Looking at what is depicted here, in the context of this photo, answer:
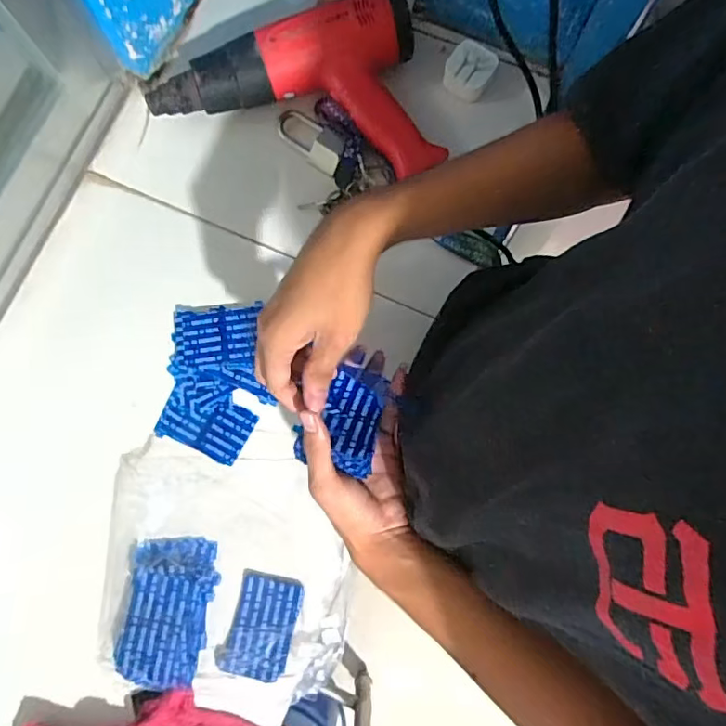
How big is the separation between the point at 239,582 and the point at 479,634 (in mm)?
234

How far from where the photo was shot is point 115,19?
51.0 centimetres

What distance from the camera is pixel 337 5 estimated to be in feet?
1.660

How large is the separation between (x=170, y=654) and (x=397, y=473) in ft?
0.855

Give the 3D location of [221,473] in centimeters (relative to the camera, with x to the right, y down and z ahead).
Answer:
(-13.5, 10.6, 51.6)

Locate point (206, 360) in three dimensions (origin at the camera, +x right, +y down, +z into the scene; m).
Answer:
(-0.152, -0.002, 0.526)

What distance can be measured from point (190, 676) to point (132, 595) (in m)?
0.088

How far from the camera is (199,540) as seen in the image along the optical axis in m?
0.506

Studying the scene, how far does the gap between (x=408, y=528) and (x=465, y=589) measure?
6.0 cm

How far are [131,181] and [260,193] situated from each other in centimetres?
13.6

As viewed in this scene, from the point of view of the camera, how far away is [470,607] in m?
0.380

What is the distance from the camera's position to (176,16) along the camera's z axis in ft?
1.902

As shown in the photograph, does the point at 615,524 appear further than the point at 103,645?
No

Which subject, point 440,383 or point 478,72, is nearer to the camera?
point 440,383

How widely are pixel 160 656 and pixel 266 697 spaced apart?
101mm

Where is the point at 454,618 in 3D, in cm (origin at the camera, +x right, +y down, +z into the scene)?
(6.4, 17.9, 37.8)

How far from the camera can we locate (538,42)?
0.543 meters

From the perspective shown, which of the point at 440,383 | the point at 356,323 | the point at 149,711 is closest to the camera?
the point at 356,323

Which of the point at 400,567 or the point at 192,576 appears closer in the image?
the point at 400,567

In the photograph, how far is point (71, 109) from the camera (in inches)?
21.73

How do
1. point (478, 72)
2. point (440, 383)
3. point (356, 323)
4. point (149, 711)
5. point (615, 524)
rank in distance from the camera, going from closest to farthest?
point (615, 524) < point (356, 323) < point (440, 383) < point (149, 711) < point (478, 72)

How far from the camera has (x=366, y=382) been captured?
440 millimetres

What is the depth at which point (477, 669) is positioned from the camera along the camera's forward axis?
0.365 metres
